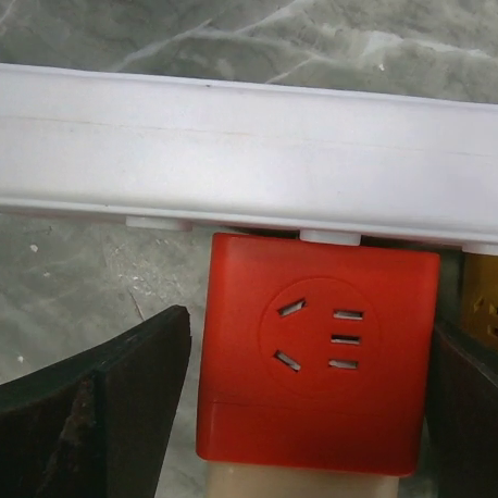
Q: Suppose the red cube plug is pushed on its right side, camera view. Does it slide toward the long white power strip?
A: yes
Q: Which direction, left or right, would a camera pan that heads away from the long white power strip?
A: right
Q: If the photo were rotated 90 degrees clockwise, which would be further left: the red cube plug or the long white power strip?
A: the red cube plug
